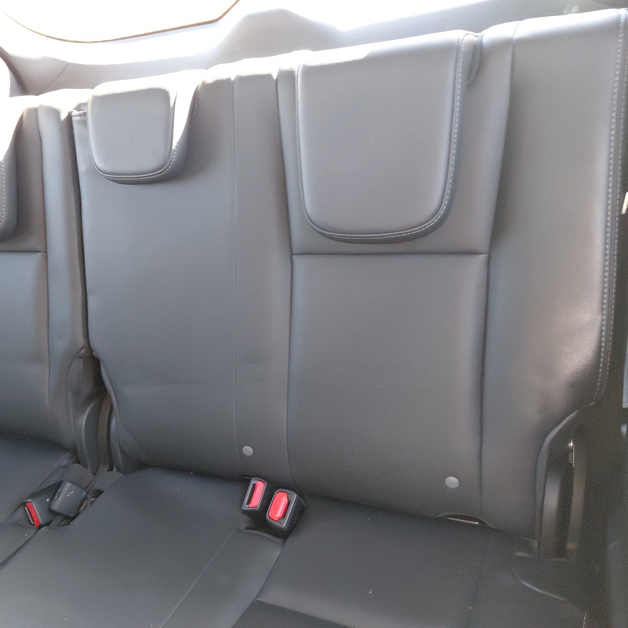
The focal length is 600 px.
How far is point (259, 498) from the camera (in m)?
0.864
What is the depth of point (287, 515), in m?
0.833
